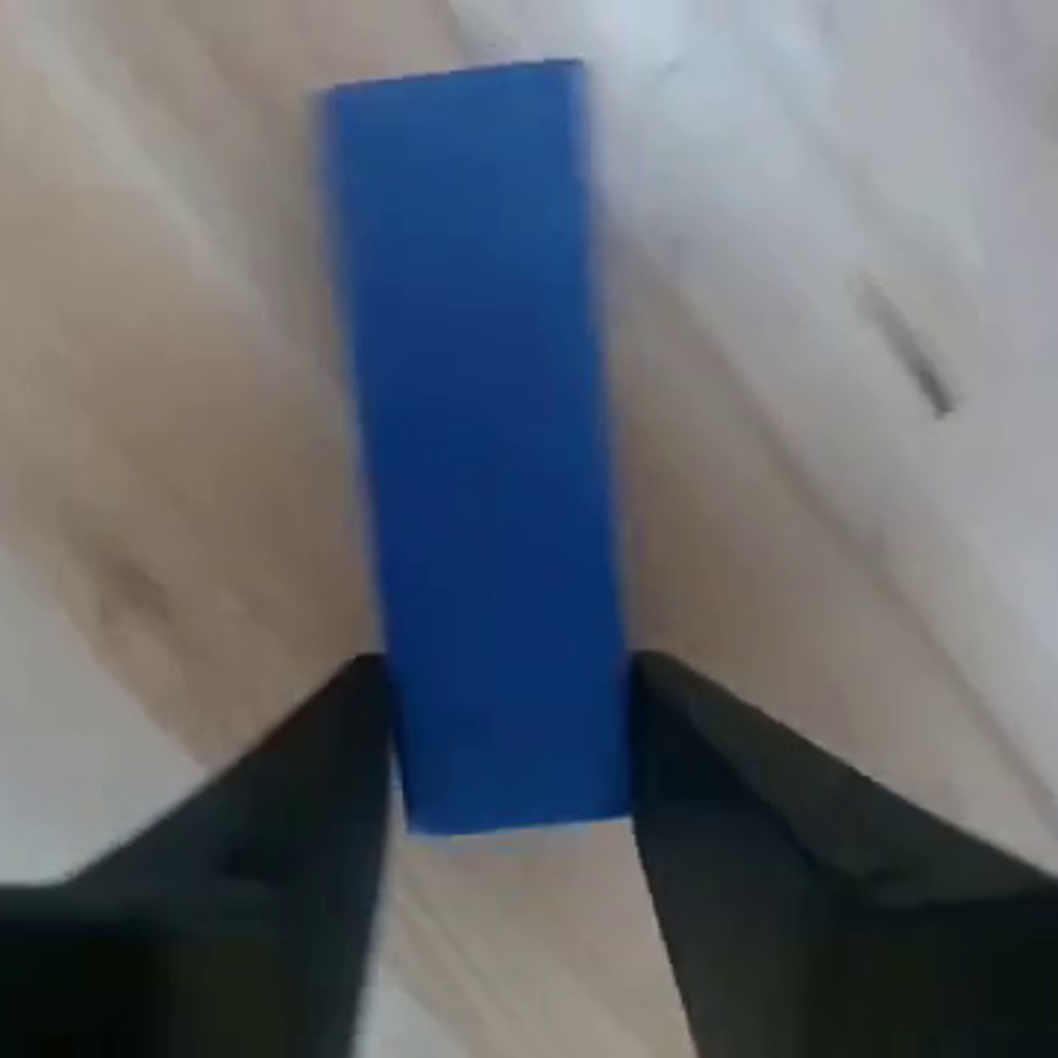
Q1. How wide is the dark blue bar from the gripper's point of view in inches? No need to be exact. Answer in JSON.
A1. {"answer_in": 1}

Q2. Compute the depth of the dark blue bar in camera coordinates. (Unit: inches) No need to be exact. Answer in JSON.
A2. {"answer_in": 4}

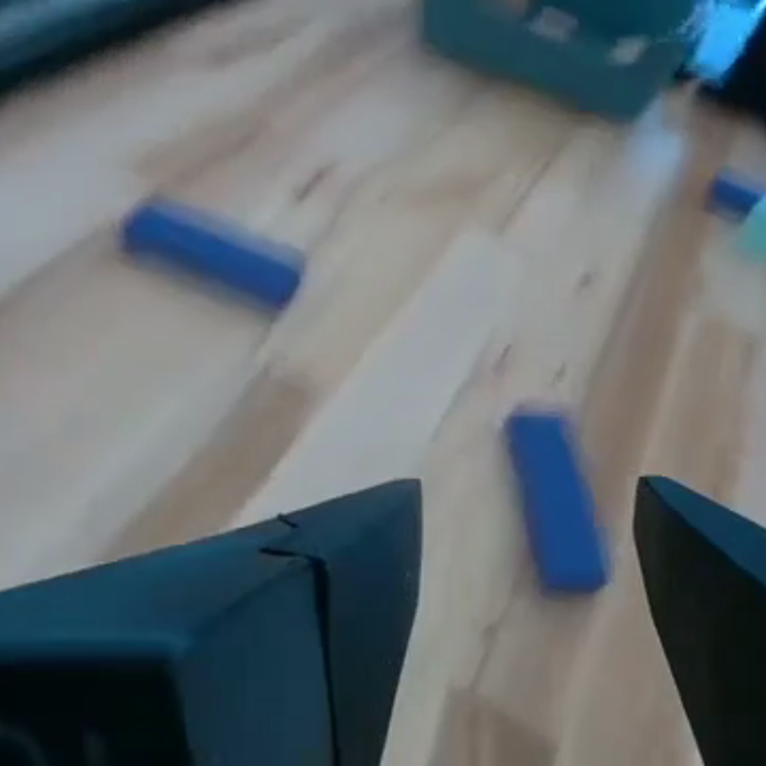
Q3. Compute the depth of the dark blue bar in camera coordinates. (Unit: inches) No need to be exact. Answer in JSON.
A3. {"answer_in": 10}

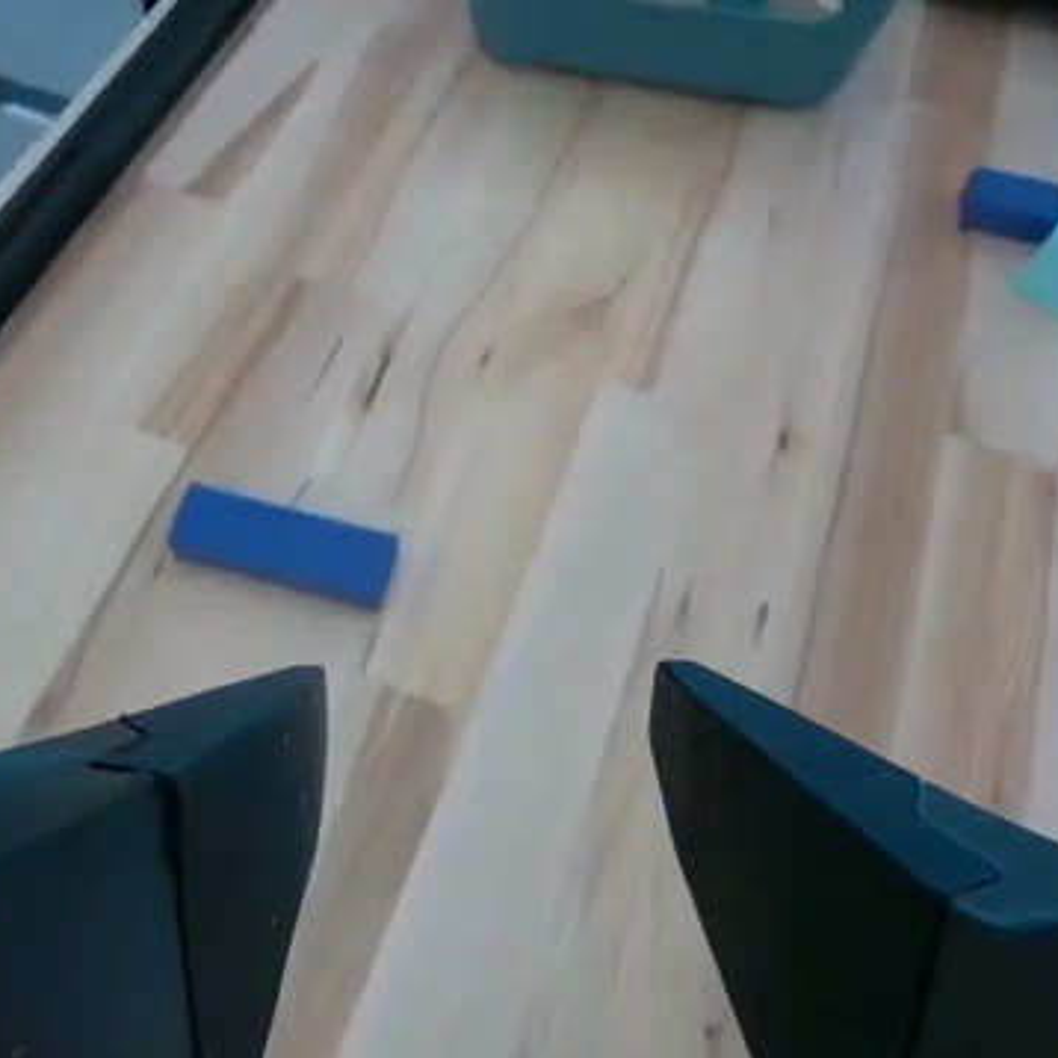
Q4. Compute the depth of the dark blue bar in camera coordinates. (Unit: inches) No need to be exact. Answer in JSON.
A4. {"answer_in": 13}

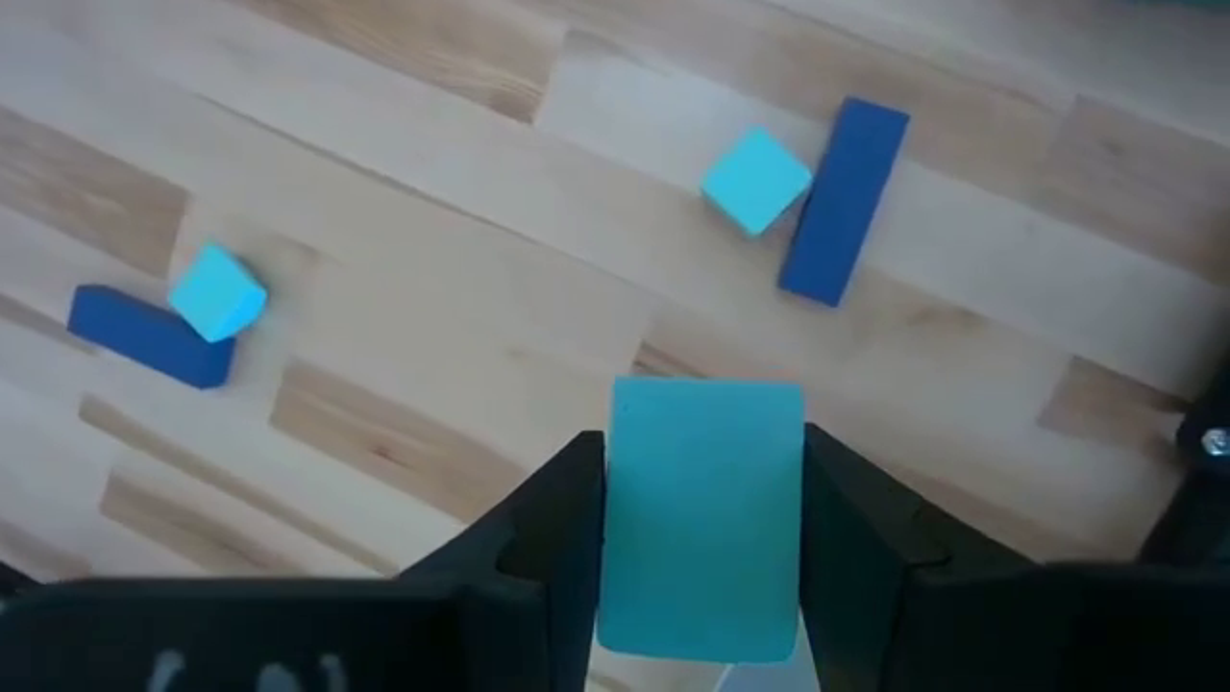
Q5. Compute the depth of the teal cube in camera coordinates. (Unit: inches) No need to be exact. Answer in JSON.
A5. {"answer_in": 9}

